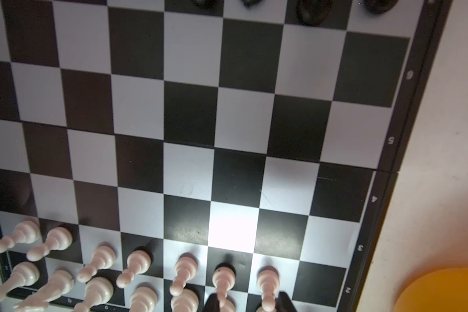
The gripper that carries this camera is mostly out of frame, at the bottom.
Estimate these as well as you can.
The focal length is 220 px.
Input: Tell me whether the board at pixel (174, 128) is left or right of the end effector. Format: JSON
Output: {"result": "left"}
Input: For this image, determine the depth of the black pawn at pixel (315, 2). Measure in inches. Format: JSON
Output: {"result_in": 4.2}
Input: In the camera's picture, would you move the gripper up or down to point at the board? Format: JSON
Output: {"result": "up"}
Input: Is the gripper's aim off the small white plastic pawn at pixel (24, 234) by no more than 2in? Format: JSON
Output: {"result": false}
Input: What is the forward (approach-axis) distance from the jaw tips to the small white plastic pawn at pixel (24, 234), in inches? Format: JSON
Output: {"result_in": 2.5}
